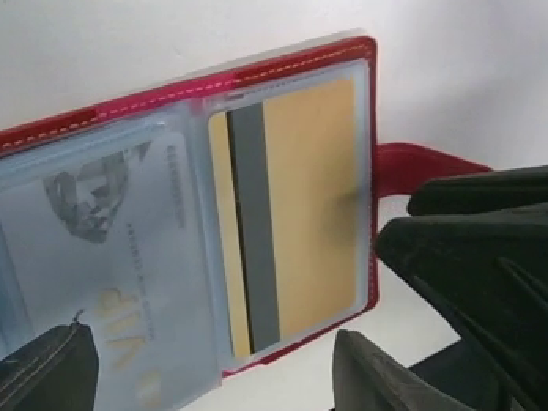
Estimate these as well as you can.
What's the depth of point (493, 326) in this frame?
Options: 19.5 centimetres | 11.7 centimetres
Answer: 19.5 centimetres
Compute the depth of point (307, 129) in camera coordinates.
Options: 22.1 centimetres | 34.5 centimetres | 14.1 centimetres | 54.0 centimetres
Answer: 22.1 centimetres
closer to camera: point (8, 170) or point (296, 147)?
Options: point (296, 147) | point (8, 170)
Answer: point (8, 170)
Can you tell how far point (169, 133) is from the camera?
Options: 18.6 centimetres | 36.3 centimetres
Answer: 18.6 centimetres
Can you tell how far point (474, 232) is from the camera?
Options: 10.8 centimetres | 19.0 centimetres | 33.6 centimetres
Answer: 19.0 centimetres
Does point (465, 207) lie beyond 40 centimetres of the camera?
Options: Yes | No
Answer: No
Estimate the distance that separates point (307, 129) and point (296, 147).
Answer: 0.7 centimetres
